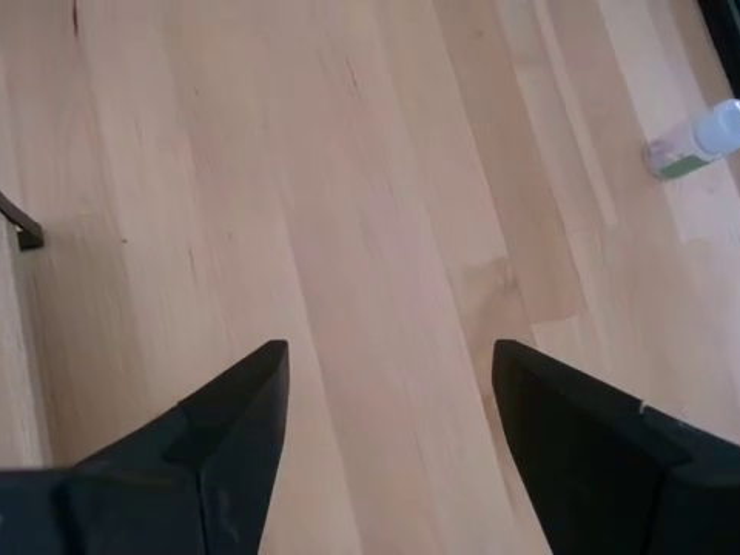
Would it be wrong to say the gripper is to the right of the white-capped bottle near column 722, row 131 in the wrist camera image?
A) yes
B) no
A
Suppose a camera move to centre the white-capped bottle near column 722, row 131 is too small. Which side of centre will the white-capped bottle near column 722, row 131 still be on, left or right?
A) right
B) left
A
